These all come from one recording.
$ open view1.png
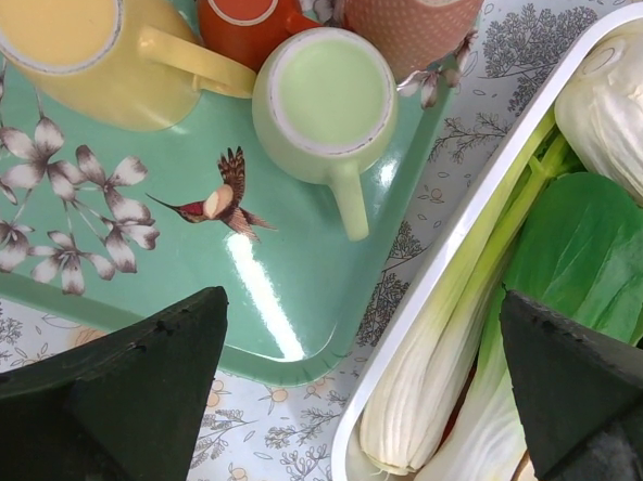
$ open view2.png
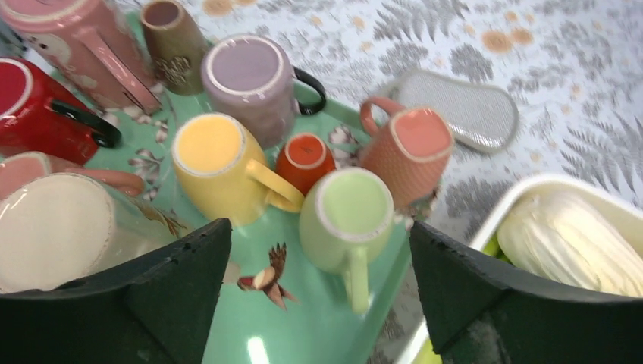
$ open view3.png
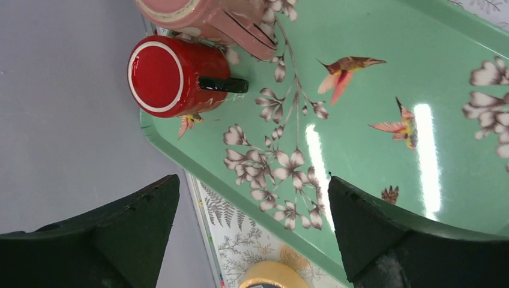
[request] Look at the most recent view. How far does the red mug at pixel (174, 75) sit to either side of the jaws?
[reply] Roughly 7.7 cm left for the red mug at pixel (174, 75).
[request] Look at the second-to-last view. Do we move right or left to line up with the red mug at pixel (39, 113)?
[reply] I'd say left.
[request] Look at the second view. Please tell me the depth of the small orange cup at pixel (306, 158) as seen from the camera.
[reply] Approximately 30.2 cm.
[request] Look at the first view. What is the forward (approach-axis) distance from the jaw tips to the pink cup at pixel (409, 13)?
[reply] Around 14.2 cm forward.
